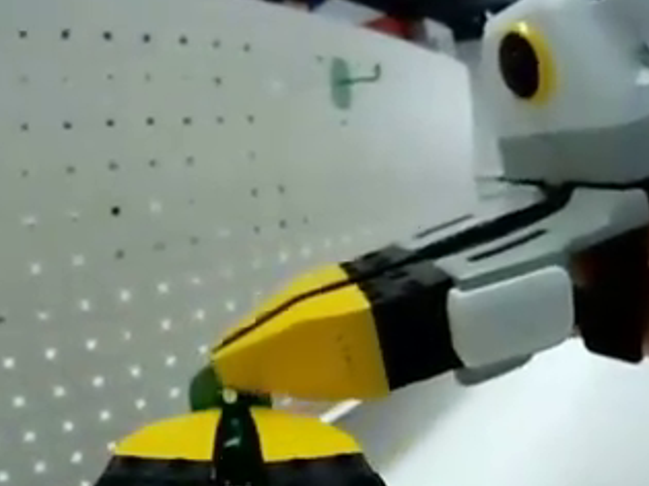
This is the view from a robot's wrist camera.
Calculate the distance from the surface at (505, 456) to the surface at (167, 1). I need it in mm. 443 millimetres.
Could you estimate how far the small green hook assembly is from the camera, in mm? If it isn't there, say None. 121 millimetres.
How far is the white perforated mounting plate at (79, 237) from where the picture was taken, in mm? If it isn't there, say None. 214 millimetres.
